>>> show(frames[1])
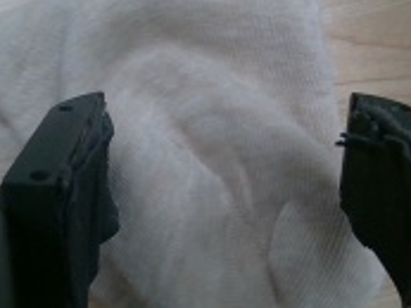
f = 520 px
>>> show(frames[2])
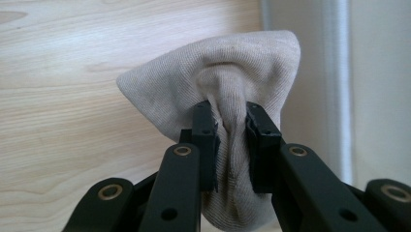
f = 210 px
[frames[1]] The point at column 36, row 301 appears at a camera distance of 7.6cm.
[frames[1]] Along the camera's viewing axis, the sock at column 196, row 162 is 11.2cm out.
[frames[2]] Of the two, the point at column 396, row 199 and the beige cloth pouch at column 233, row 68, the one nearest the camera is the point at column 396, row 199.
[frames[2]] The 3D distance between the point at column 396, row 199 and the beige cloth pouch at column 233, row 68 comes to 7.1cm.
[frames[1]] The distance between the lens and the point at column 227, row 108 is 11.4cm.
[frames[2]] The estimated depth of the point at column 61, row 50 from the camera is 18.7cm.
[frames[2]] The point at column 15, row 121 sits 18.8cm from the camera.
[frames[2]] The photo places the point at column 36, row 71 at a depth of 18.5cm.
